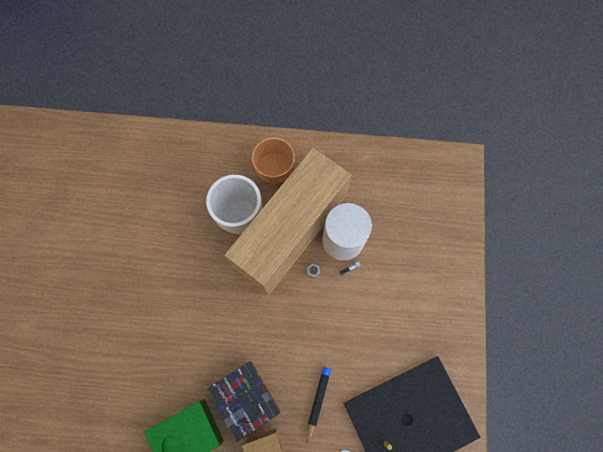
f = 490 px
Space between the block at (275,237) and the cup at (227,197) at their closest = 6 mm
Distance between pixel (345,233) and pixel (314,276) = 85 mm
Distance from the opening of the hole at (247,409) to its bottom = 4 mm
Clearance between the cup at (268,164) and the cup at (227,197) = 22 mm
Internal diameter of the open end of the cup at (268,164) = 52 mm
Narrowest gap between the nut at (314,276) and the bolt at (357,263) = 24 mm
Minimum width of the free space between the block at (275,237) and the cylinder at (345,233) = 5 mm
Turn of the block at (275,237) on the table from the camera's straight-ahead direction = 38°
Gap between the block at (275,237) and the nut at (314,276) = 17 mm
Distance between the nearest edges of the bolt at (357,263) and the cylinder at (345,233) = 5 mm
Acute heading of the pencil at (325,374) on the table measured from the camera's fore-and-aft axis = 16°
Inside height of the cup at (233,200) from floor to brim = 64 mm
